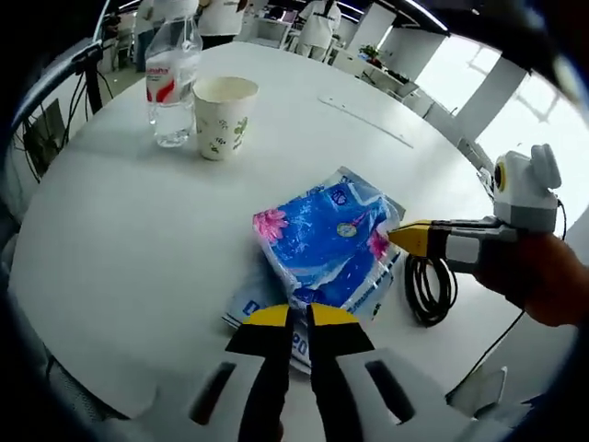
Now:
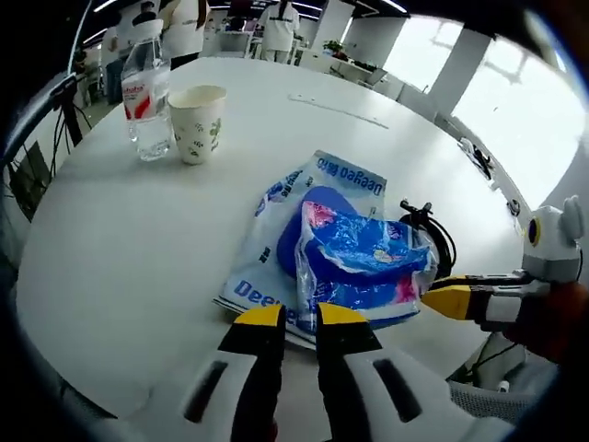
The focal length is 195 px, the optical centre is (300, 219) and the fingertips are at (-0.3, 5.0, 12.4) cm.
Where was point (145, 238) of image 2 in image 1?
[154, 233]
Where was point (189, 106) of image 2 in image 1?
[214, 100]
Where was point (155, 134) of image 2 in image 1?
[175, 121]
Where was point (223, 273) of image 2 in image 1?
[230, 286]
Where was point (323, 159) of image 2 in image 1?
[346, 177]
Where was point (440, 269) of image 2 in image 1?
[438, 309]
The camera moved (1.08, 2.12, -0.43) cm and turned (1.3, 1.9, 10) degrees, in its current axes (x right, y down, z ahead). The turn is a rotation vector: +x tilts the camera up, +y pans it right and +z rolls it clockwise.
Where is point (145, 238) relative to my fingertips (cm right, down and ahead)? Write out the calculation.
In image 1: (154, 233)
Lens distortion: too large to triangulate
Depth by eye ≈ 13.6 cm
Right of the camera ≈ -14.2 cm
Down from the camera ≈ 1.7 cm
Offset = (right, down, depth) - fingertips = (-14.2, 1.7, 13.6) - (-0.3, 5.0, 12.4) = (-13.9, -3.3, 1.2) cm
Between the fingers? no
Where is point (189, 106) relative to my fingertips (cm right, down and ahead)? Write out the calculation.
In image 1: (214, 100)
Lens distortion: too large to triangulate
Depth by eye ≈ 17.1 cm
Right of the camera ≈ -13.0 cm
Down from the camera ≈ -13.2 cm
Offset = (right, down, depth) - fingertips = (-13.0, -13.2, 17.1) - (-0.3, 5.0, 12.4) = (-12.7, -18.2, 4.7) cm
Between the fingers? no
